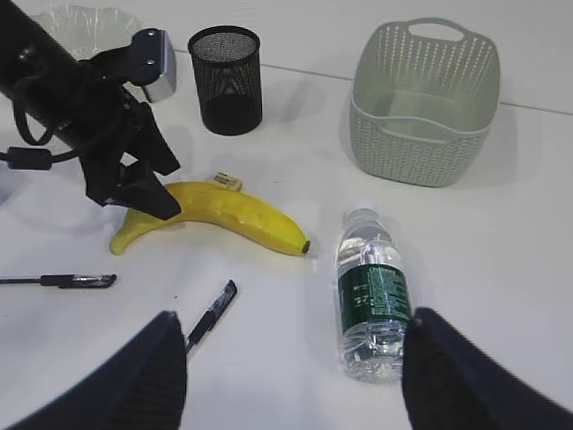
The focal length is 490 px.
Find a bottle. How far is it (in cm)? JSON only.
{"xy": [371, 283], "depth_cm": 40.4}
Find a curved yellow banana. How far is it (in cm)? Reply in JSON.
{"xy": [211, 204], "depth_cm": 49.5}
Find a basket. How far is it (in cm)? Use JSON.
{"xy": [425, 102], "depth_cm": 66.1}
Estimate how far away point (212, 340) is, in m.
0.432
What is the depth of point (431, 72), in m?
0.652
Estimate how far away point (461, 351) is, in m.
0.094
